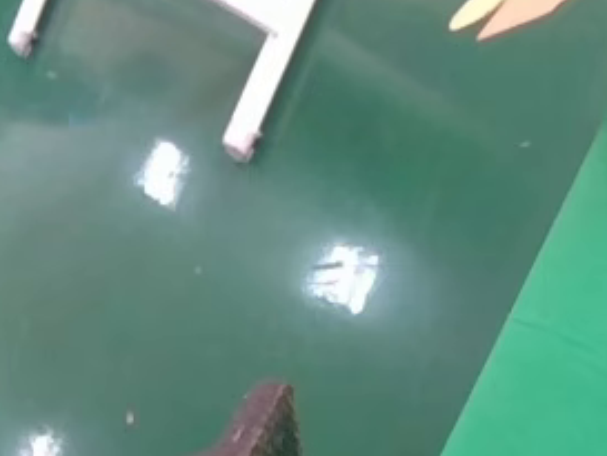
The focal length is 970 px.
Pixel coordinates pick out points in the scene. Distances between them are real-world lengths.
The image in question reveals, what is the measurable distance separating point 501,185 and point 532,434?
0.999 metres

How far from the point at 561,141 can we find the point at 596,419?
1.000 m

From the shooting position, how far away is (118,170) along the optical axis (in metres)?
1.888

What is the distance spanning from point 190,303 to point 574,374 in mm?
1321

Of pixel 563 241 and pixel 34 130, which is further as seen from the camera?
pixel 34 130

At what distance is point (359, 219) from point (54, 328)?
0.683 meters

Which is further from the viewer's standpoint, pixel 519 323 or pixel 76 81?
pixel 76 81

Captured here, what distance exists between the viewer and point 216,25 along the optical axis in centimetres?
181.1

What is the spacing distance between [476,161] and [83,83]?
951mm

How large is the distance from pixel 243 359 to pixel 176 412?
15.1 centimetres

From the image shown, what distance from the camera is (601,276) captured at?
0.367 meters

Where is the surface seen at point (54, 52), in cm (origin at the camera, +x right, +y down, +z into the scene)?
(-47.1, -33.9, 217.7)

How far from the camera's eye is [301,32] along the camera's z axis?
1683 mm

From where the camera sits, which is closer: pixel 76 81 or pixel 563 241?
pixel 563 241

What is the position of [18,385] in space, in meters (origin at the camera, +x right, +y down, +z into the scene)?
(-0.498, 0.293, 1.906)

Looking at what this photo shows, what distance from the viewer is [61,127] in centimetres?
207.3

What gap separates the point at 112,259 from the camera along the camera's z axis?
71.87 inches

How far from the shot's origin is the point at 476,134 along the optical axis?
1.395 metres

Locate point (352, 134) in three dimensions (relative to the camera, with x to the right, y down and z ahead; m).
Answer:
(0.081, -0.140, 1.536)

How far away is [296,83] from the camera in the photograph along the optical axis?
1.657 m

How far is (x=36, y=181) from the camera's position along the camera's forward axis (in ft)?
6.801
